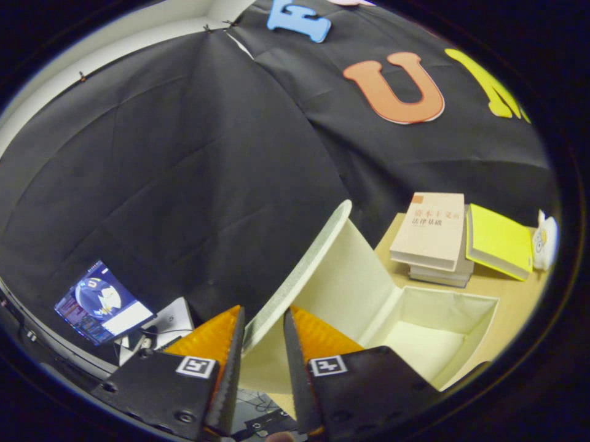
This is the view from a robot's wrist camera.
What's the depth of the point at (129,272) in this frame (mm)? Digits only. Answer: 532
Can you measure the point at (268,114) to the point at (142,132) (mm)? Digits only. Answer: 481
Tell me the distance from the camera to the point at (268,114). Give it in mm. Digits only. Answer: 658
What is the distance between the camera and the point at (314,102) (mm)? Digits only. Answer: 695
The point at (142,132) is how far from the camera (mm)? Digits only. Answer: 475
Any idea how far the point at (129,272) is from the point at (321,207) (mm)? Digits only. Answer: 830
Pick the farther one: the point at (211,104) or the point at (321,207). Answer: point at (321,207)
